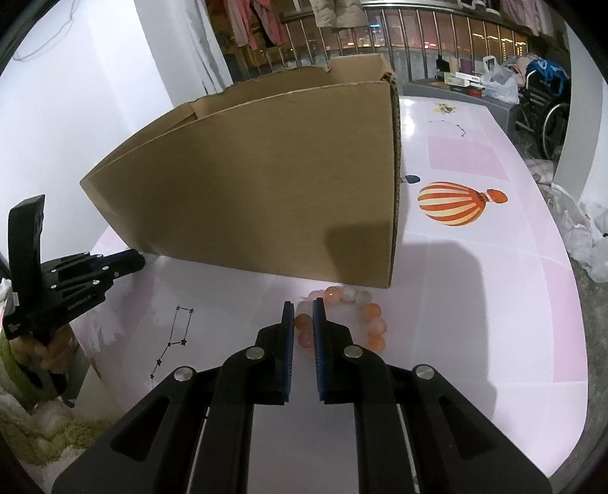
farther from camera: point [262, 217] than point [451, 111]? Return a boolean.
false
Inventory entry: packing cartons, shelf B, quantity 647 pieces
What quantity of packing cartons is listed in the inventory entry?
647 pieces
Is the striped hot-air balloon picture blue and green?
No
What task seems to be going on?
A gripper seems to be picking up or placing a beaded bracelet beside a cardboard box on a table.
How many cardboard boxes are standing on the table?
One
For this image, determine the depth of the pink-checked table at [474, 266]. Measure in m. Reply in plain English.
Looking through the camera, the pink-checked table at [474, 266] is about 0.125 m away.
